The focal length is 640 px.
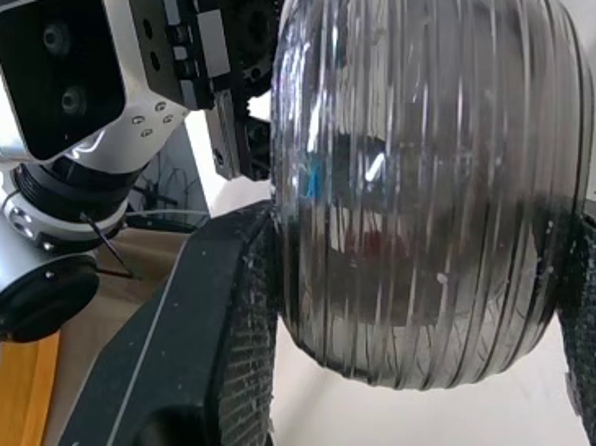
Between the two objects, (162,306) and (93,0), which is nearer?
(162,306)

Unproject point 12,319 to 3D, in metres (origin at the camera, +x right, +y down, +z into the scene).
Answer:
(-0.147, 0.049, 0.347)

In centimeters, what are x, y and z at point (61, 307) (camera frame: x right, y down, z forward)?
(-12.8, 4.5, 36.3)

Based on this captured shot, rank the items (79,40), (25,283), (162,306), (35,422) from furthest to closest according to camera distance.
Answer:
(35,422) → (25,283) → (79,40) → (162,306)

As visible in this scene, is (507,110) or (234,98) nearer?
(507,110)

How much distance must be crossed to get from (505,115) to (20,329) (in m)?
0.332

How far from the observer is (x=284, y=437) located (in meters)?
0.312

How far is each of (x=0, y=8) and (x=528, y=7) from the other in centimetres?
12.8

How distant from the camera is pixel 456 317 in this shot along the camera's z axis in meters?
0.086

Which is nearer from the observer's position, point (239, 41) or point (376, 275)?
point (376, 275)

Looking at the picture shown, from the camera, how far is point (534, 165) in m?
0.079

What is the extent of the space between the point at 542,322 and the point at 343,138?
0.039 m

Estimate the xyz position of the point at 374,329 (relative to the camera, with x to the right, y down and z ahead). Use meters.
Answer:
(0.011, 0.014, 0.088)

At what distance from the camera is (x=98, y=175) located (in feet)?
1.038

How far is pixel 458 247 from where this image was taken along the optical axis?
8.1 cm

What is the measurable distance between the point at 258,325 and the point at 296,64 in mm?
34

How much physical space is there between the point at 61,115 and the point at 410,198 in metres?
0.126

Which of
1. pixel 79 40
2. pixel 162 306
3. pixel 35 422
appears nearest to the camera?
pixel 162 306

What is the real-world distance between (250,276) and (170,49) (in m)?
0.116

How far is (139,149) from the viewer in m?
0.311

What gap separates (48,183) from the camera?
12.45 inches

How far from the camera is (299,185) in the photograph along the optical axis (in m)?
0.085

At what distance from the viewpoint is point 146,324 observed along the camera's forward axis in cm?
7.1
